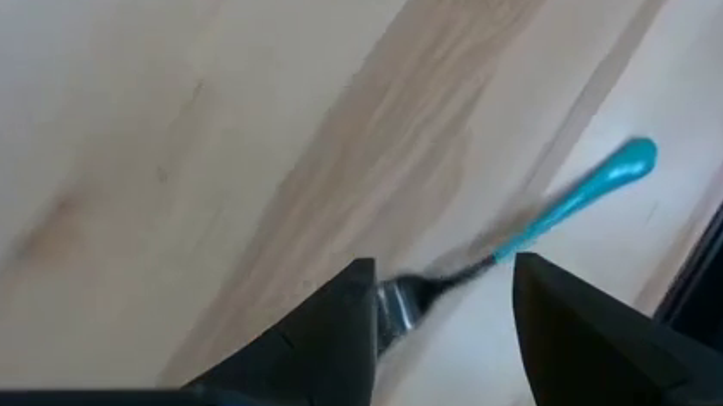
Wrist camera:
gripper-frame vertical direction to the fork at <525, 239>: Down
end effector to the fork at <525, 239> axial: 13.5cm
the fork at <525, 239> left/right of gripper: Right
